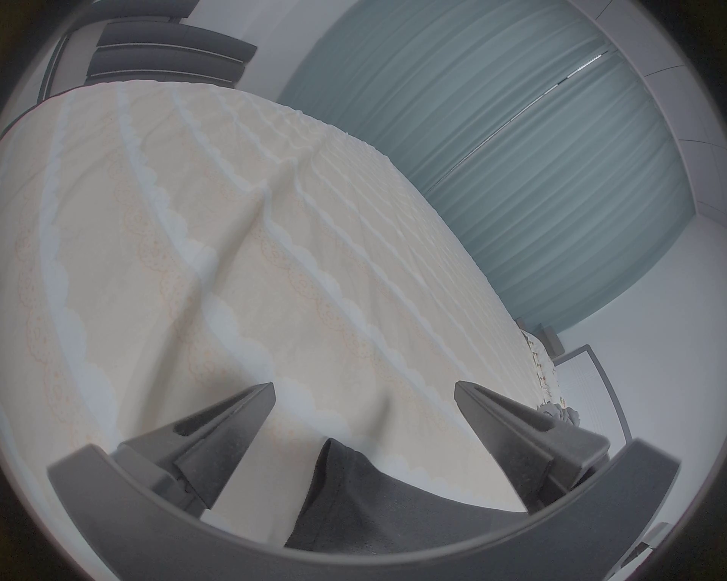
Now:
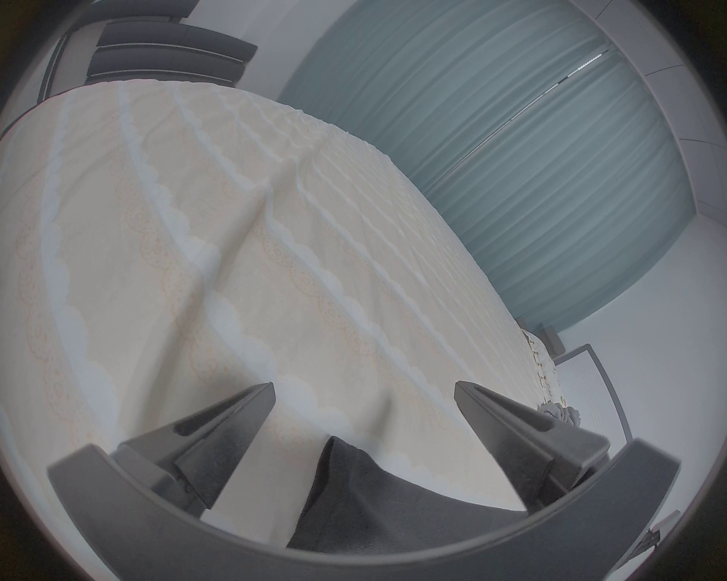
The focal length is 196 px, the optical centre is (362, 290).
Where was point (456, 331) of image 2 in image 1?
[455, 332]
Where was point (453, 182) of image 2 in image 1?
[452, 183]
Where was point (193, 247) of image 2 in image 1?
[191, 250]
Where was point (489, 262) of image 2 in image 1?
[488, 263]
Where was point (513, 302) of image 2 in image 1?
[512, 303]
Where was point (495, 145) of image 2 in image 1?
[494, 146]
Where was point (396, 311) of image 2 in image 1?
[395, 313]
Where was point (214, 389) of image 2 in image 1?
[212, 392]
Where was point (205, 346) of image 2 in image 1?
[203, 349]
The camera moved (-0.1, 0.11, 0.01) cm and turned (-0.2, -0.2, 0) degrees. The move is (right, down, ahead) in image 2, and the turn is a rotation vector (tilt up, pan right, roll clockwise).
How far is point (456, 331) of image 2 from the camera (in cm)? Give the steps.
Match in image 1: (455, 332)
Lens distortion: small
Without the rotation = (455, 332) rotated by (0.2, 0.2, 0) degrees = (456, 331)
Parallax in x = 456 - 456 = 0 px, too small to triangulate
Depth by eye ~ 28.0 cm
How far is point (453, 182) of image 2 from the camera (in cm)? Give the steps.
Match in image 1: (452, 183)
Lens distortion: too large to triangulate
Depth by eye ~ 120.7 cm
